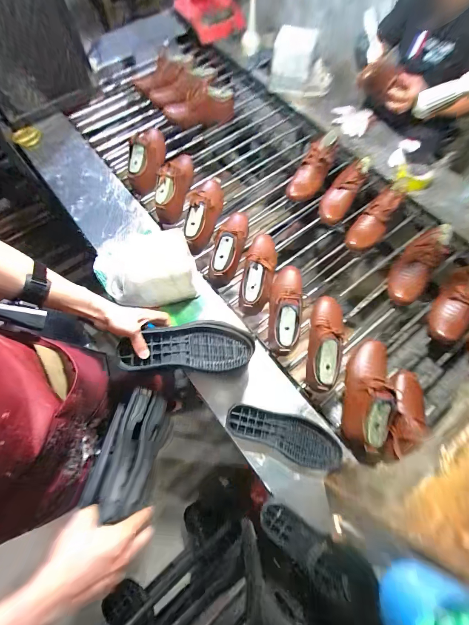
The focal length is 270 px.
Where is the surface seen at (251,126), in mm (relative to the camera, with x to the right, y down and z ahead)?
(72, -797, 1176)

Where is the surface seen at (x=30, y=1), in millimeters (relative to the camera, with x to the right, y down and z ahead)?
(-771, -1176, 1036)

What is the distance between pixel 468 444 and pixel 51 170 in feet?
4.735

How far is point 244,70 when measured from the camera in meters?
1.212

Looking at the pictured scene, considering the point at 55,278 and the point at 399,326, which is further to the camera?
the point at 399,326

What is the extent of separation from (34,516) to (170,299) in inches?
21.35

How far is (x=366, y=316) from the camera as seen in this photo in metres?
0.907

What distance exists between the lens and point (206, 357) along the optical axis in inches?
24.66

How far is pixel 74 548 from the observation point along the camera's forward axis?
0.342 m

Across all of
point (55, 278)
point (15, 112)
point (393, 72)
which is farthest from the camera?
point (15, 112)

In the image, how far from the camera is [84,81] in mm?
1234

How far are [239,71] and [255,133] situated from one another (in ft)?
1.068

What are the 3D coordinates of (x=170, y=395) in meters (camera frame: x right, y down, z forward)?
(-0.319, 0.414, 1.365)

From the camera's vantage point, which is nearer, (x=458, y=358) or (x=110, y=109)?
(x=458, y=358)

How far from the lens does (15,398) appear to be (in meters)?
0.326

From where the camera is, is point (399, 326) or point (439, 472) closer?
point (439, 472)

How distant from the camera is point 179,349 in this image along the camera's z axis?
615 mm

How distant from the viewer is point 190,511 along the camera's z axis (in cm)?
118.3

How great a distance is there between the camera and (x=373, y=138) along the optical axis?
1.120 meters

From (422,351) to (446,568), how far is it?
757 millimetres

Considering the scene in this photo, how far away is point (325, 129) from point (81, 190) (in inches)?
39.80

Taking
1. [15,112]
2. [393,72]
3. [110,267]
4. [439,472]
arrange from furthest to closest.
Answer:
[15,112], [393,72], [110,267], [439,472]

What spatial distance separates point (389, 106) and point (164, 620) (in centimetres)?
198.2
